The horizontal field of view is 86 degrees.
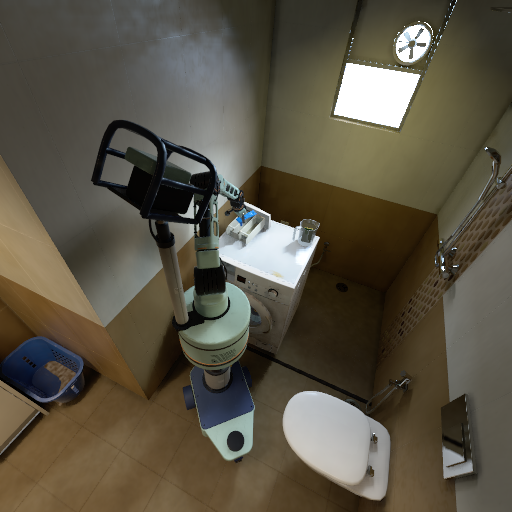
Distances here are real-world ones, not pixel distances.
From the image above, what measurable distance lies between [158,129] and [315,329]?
1.931 metres

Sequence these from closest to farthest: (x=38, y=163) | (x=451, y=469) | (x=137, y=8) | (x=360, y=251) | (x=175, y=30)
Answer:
(x=38, y=163), (x=137, y=8), (x=451, y=469), (x=175, y=30), (x=360, y=251)

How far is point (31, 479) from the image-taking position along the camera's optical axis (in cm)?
156.3

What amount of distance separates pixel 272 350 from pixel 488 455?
1.445 meters

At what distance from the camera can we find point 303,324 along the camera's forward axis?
240.4 centimetres

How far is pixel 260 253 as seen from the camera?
5.817 ft

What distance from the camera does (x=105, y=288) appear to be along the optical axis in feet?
3.740

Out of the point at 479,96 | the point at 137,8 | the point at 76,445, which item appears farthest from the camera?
the point at 76,445

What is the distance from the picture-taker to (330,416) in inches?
58.37

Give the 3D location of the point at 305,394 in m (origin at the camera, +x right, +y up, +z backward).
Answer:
(0.280, -0.782, -1.557)

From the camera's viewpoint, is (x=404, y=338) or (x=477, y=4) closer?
(x=477, y=4)

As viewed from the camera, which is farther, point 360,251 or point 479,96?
point 360,251

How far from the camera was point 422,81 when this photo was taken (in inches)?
63.36

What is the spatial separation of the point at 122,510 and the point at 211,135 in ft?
6.872

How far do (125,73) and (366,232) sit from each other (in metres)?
2.067

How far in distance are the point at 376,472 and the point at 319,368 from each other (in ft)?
2.638

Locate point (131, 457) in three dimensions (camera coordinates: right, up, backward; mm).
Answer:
(-752, -1217, -1665)

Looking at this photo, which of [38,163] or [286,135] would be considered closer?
[38,163]

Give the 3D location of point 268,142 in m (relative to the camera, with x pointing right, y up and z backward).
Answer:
(0.101, 0.919, -2.231)

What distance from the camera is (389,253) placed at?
7.946 feet

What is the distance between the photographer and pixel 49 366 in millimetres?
1988

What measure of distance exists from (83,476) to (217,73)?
232.2cm

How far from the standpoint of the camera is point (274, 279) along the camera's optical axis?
1.626 m
